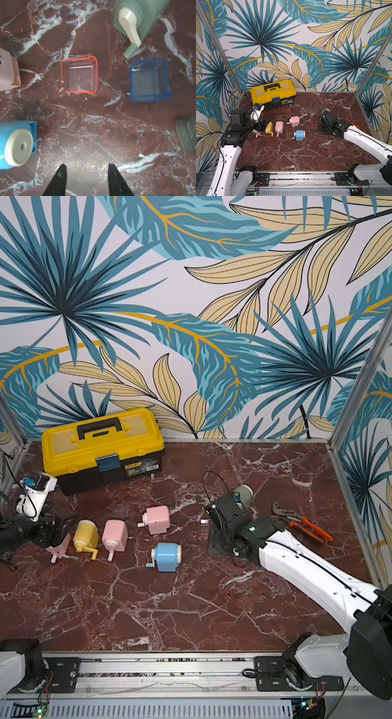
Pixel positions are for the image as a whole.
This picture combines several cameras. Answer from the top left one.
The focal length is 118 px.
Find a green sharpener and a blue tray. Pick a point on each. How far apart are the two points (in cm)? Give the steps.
Green sharpener: at (135, 20), depth ~ 14.4 cm
Blue tray: at (149, 80), depth ~ 19.9 cm
Offset in the image plane ~ 7.4 cm
Depth offset = 19.9 - 14.4 = 5.5 cm
Straight-line distance = sqrt(offset in the image plane**2 + depth offset**2) = sqrt(7.4**2 + 5.5**2) = 9.2 cm
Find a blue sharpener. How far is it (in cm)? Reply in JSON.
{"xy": [2, 144], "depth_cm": 15.4}
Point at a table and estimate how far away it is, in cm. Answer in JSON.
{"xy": [85, 126], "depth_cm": 21.8}
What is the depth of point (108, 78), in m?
0.212
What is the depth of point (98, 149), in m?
0.214
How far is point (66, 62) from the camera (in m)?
0.226
